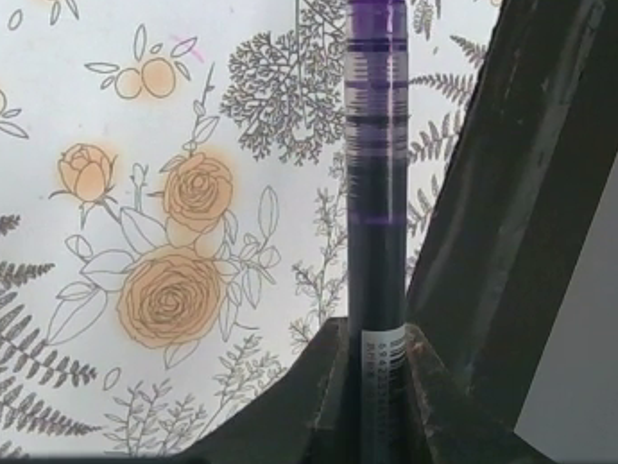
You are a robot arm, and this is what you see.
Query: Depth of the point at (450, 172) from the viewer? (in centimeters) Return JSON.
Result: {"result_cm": 32.0}
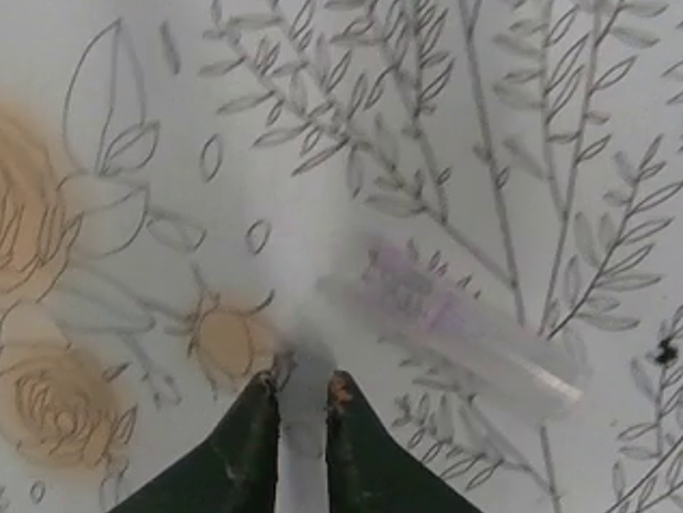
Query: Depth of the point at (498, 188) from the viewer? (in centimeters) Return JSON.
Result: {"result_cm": 13.9}
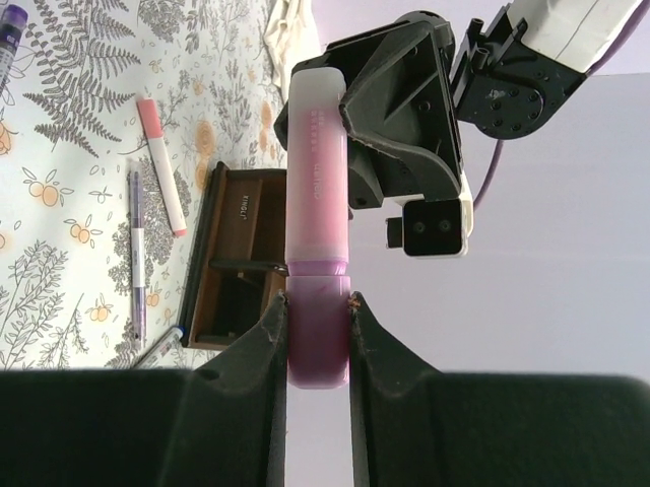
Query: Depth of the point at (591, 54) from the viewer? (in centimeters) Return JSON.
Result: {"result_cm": 24.4}
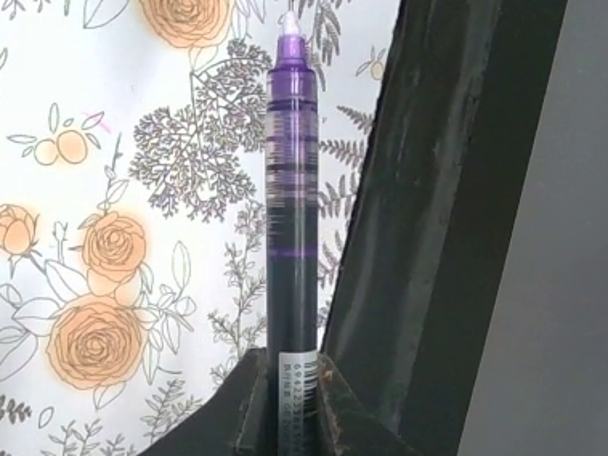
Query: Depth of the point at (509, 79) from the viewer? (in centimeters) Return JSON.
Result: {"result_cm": 37.7}
